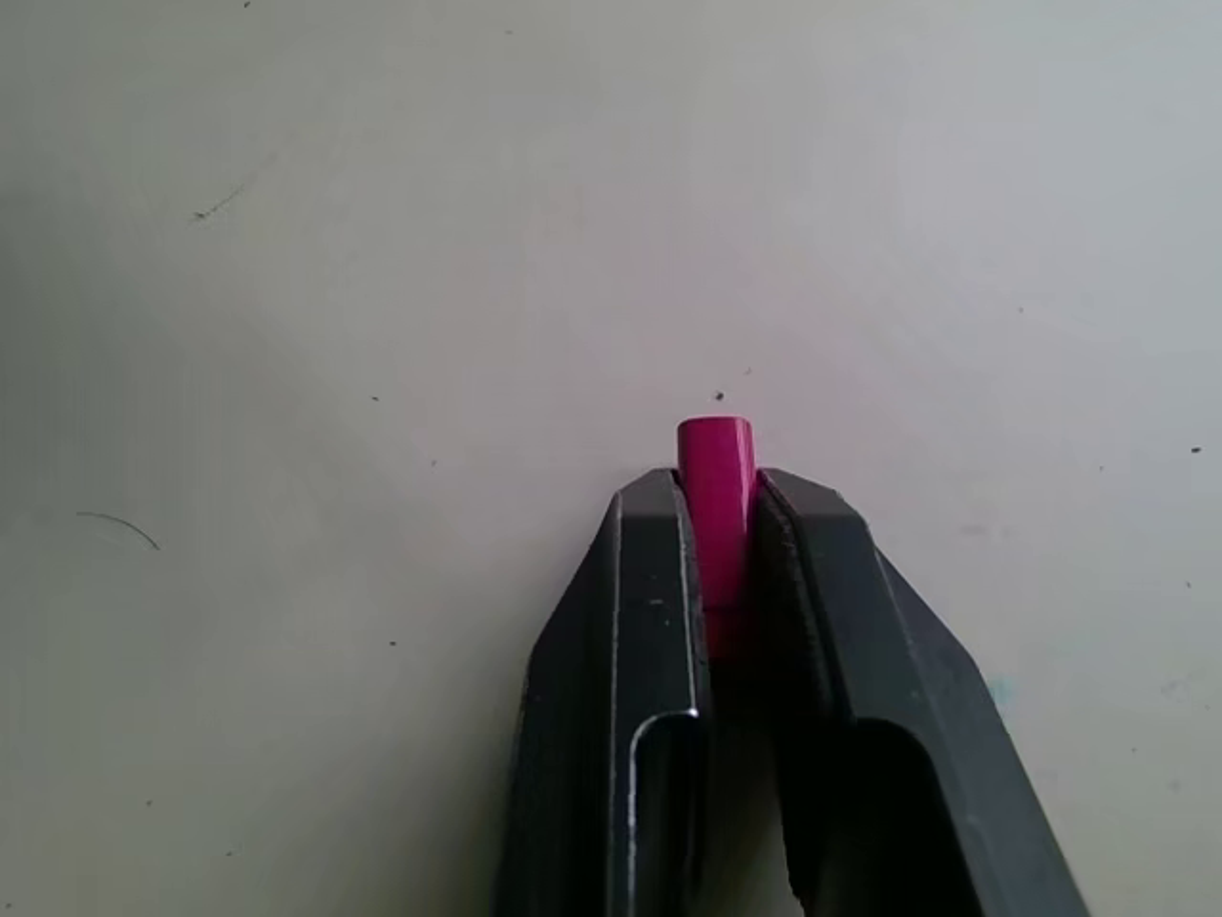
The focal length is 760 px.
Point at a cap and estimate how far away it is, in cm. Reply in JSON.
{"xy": [720, 469], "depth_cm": 9.1}
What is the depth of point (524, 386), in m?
0.121
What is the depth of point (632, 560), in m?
0.071
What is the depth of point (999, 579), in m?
0.101
